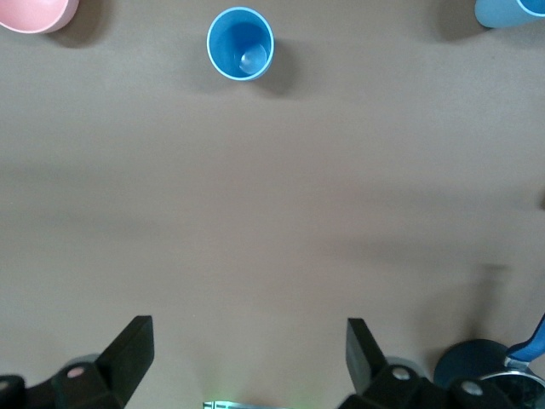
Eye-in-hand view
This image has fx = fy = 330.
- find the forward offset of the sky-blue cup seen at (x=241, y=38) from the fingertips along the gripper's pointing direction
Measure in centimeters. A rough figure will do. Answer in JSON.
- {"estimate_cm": 33}
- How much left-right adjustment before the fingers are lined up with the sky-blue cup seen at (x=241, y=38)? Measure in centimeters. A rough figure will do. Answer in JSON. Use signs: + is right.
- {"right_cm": -3}
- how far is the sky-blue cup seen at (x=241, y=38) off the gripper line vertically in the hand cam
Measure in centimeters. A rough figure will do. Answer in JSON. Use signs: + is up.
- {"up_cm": 26}
